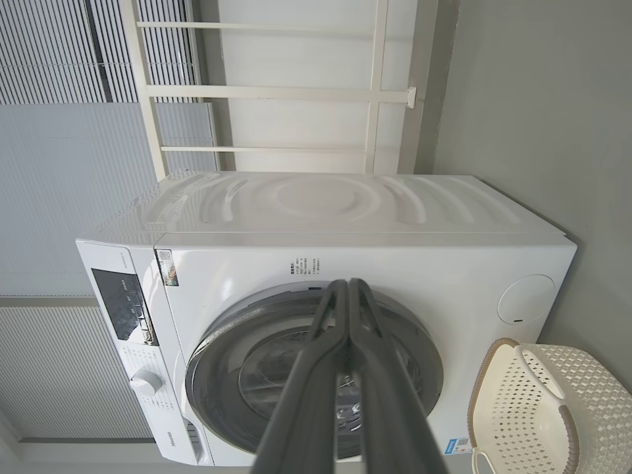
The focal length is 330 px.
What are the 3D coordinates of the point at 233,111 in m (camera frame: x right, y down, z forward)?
(-0.297, -0.451, 1.170)

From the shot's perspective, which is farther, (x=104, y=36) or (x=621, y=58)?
(x=104, y=36)

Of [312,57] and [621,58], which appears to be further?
[312,57]

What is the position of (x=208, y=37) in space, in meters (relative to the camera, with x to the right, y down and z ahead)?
(-0.355, -0.659, 1.065)

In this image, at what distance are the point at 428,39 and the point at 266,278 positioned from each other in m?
0.988

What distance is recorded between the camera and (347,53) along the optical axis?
3.593ft

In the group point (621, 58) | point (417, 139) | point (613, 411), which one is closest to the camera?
point (613, 411)

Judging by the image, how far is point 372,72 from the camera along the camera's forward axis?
1082 mm

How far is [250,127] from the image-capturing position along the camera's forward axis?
1194mm

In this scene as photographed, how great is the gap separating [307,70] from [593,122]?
89.4 cm

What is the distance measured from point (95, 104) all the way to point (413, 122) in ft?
3.860

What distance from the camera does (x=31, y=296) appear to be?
1.556 m

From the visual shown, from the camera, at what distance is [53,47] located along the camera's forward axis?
1146 millimetres

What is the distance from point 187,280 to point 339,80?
937mm

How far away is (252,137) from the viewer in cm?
120.8

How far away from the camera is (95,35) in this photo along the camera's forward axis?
1134 mm

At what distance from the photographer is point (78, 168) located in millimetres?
1305

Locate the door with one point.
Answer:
(217,359)
